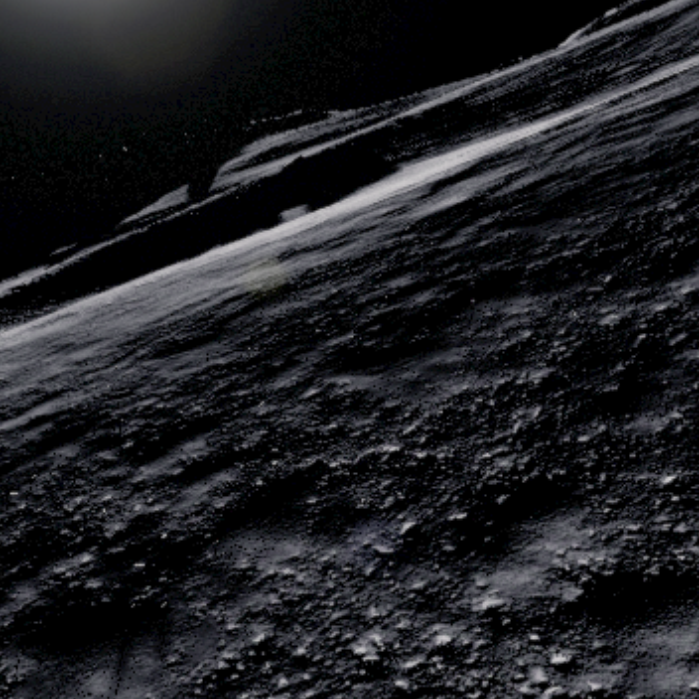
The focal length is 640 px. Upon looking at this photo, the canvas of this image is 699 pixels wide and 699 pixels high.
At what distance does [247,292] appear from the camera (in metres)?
11.8

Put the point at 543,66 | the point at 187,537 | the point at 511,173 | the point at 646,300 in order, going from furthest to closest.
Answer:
the point at 543,66, the point at 511,173, the point at 646,300, the point at 187,537

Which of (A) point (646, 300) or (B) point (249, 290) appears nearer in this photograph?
(A) point (646, 300)

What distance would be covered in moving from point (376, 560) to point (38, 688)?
260 centimetres

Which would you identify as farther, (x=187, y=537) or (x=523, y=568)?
(x=187, y=537)

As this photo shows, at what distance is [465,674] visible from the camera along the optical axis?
3.43 m

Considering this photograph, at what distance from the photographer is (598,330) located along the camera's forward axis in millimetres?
6310

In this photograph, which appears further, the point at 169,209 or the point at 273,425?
the point at 169,209

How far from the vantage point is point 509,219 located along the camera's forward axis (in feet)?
34.0

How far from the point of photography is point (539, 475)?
15.5 ft

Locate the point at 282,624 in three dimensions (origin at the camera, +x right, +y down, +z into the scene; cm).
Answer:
(-45, 186, 415)

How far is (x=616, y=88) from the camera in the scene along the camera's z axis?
2871 cm

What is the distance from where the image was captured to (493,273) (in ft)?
28.0

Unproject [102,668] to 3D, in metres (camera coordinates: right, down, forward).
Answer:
(-1.76, 2.27, 4.28)

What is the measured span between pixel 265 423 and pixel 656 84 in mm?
16077

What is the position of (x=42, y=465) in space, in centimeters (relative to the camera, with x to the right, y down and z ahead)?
(-387, 147, 770)

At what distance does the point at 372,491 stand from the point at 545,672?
211cm

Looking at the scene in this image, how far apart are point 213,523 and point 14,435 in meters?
5.06

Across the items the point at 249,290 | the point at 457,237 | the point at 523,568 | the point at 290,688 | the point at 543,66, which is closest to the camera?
the point at 290,688

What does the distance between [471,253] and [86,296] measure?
18092 millimetres

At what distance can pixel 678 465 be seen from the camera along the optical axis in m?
4.39

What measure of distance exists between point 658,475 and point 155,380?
6823mm

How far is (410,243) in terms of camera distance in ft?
36.3
